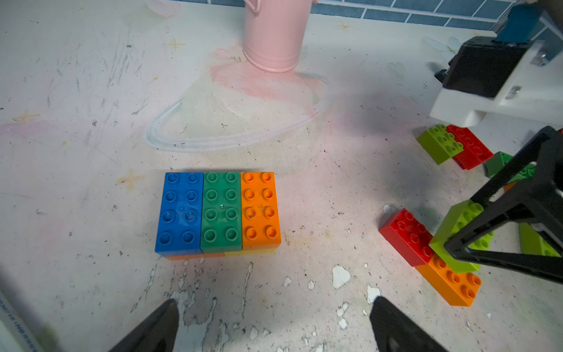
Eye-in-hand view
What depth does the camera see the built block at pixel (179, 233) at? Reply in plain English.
I'd estimate 154 millimetres.

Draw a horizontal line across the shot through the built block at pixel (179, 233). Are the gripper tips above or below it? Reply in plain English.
The gripper tips appear below the built block at pixel (179, 233) in the shot.

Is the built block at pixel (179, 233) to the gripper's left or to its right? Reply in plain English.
Should be left.

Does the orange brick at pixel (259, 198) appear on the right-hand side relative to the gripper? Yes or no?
No

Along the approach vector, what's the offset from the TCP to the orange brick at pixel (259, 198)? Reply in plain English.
Estimated 90 millimetres.

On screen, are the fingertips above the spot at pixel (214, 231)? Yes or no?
No.

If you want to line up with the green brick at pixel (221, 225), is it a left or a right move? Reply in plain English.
Should be left.

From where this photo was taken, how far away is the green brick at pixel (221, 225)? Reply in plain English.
The green brick at pixel (221, 225) sits about 161 millimetres away.

